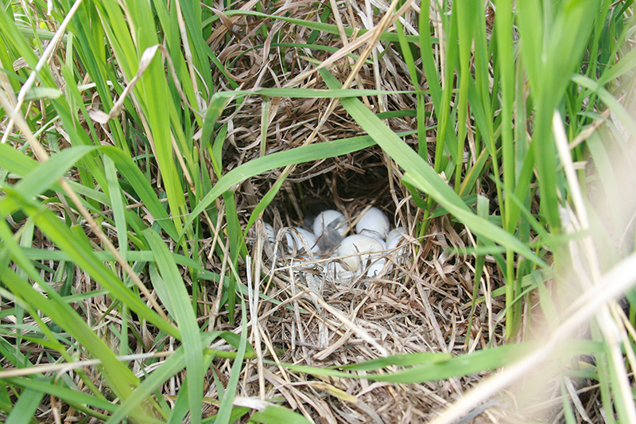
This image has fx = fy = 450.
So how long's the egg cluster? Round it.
14 cm
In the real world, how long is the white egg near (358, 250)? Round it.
5 cm
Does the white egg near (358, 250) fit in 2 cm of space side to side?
No
